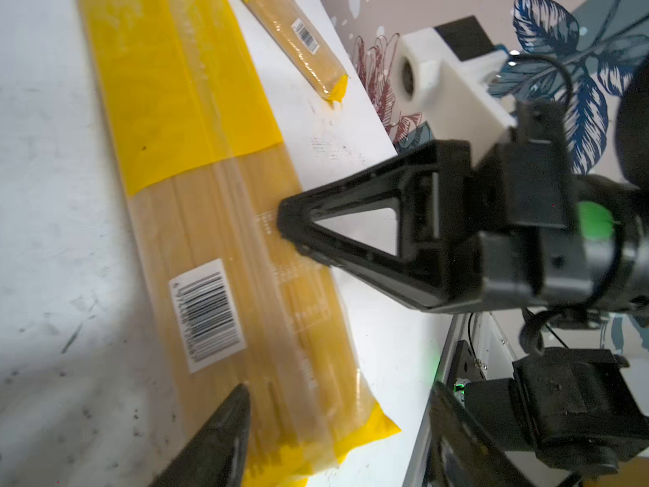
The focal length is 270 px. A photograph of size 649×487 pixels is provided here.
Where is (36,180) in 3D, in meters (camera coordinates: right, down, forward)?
(-0.127, -0.026, 0.127)

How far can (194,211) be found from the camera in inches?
5.15

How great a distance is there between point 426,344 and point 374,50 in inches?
21.23

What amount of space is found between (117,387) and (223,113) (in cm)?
12.8

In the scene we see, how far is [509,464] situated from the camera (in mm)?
60

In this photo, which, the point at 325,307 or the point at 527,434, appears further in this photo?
the point at 527,434

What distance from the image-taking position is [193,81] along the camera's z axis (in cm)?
14.8

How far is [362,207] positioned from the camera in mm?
139

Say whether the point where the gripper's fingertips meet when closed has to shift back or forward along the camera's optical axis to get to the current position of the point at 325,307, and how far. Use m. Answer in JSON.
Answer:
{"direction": "forward", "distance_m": 0.033}

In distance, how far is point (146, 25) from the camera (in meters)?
0.157

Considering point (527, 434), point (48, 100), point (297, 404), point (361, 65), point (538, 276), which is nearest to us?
point (538, 276)

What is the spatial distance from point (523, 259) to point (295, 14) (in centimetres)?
37.7

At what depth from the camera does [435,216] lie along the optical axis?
10.8cm

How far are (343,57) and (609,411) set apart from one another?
555 mm

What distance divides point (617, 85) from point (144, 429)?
0.639 meters

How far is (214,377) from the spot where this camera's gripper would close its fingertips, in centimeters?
5.4

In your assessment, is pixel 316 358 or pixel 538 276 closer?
pixel 538 276

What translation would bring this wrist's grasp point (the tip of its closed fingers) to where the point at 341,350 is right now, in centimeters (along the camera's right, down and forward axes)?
(0.4, -0.3, 3.0)

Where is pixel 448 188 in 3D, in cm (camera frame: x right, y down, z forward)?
(5.1, -2.1, 10.8)

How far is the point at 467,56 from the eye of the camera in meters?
0.133

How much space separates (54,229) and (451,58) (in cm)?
19.9

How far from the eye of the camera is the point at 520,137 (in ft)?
0.286

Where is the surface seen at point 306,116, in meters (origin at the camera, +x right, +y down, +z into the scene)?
(-0.020, -0.137, 0.315)

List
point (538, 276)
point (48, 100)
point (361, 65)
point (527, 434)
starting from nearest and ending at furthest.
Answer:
point (538, 276) < point (48, 100) < point (527, 434) < point (361, 65)

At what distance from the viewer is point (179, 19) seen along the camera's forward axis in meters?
0.159

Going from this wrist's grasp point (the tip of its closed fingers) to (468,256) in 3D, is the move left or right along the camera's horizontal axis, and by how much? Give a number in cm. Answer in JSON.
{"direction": "right", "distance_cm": 4.5}

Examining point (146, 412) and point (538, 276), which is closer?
point (538, 276)
